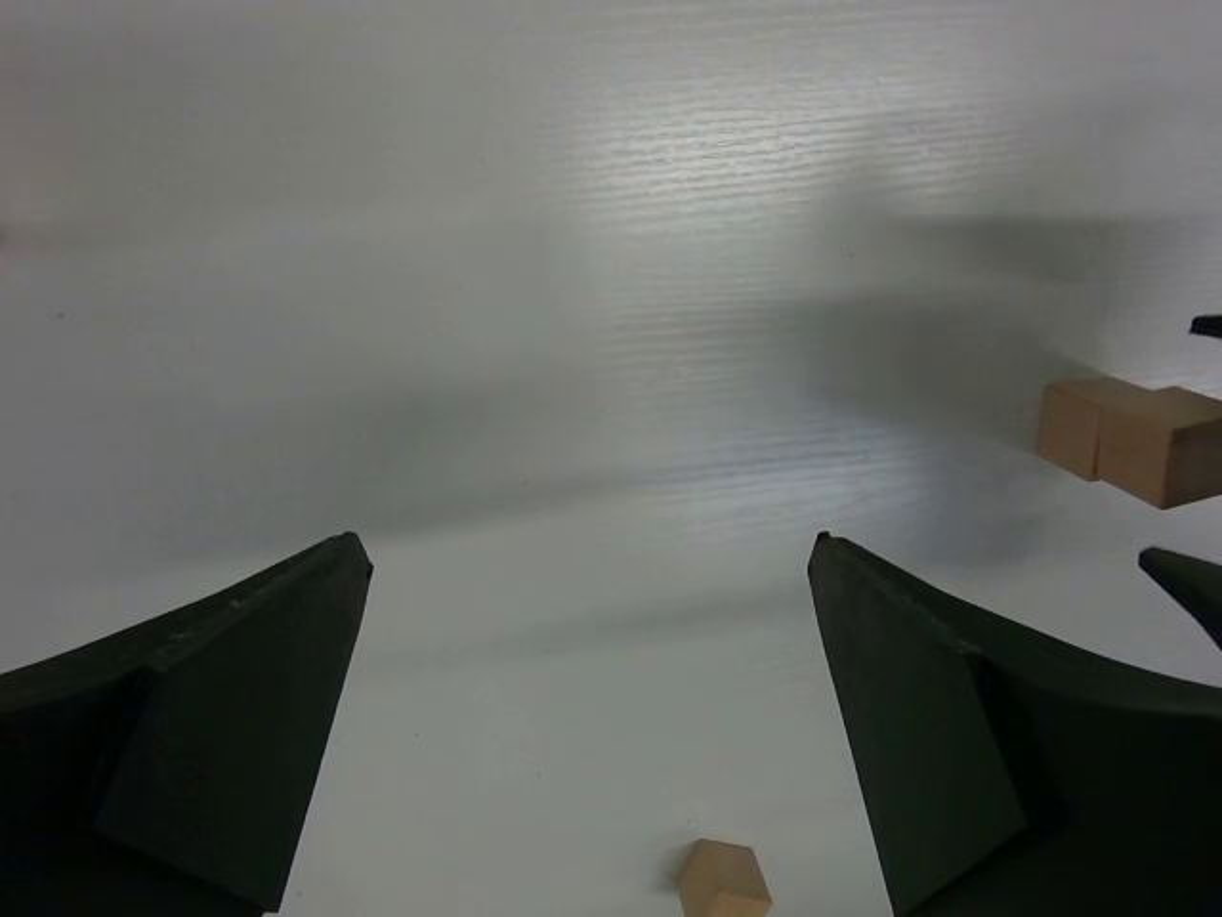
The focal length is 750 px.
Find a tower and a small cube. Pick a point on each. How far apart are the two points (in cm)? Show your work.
Tower: at (1127, 436), depth ~ 25.5 cm
Small cube: at (726, 879), depth ~ 33.7 cm
Difference across the image ~ 23.5 cm
Depth difference = 33.7 - 25.5 = 8.2 cm
Straight-line distance = sqrt(difference across the image**2 + depth difference**2) = sqrt(23.5**2 + 8.2**2) = 24.9 cm
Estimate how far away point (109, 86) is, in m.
0.203
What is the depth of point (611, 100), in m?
0.225
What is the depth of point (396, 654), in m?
0.286
